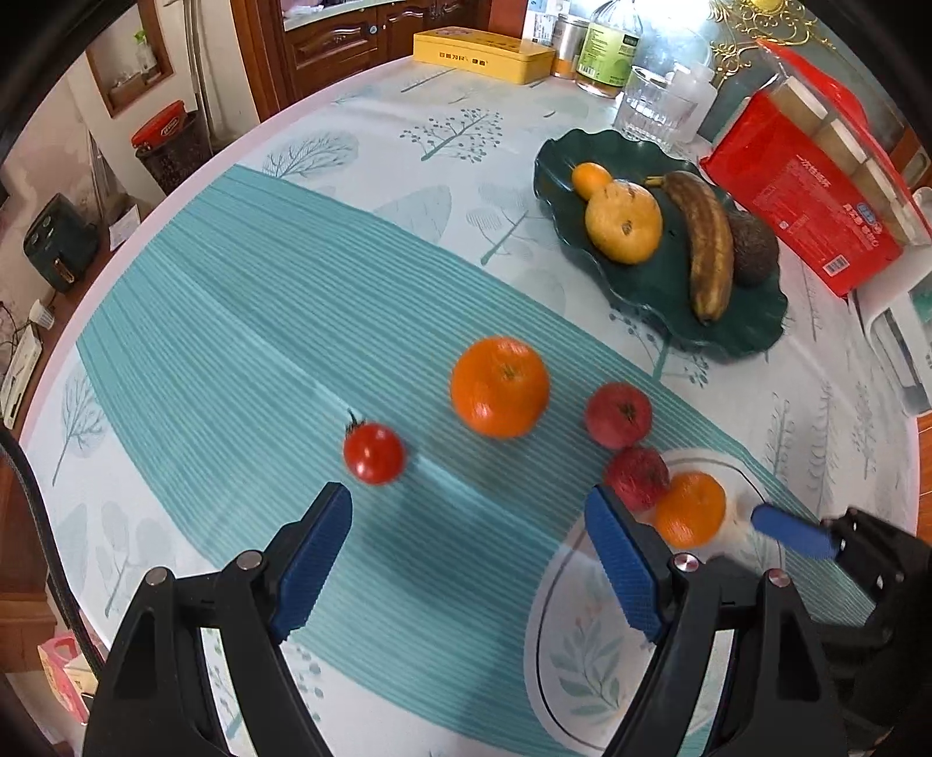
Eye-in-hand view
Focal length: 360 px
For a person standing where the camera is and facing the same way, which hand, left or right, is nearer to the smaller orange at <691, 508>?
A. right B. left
A
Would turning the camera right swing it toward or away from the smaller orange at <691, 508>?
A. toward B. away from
A
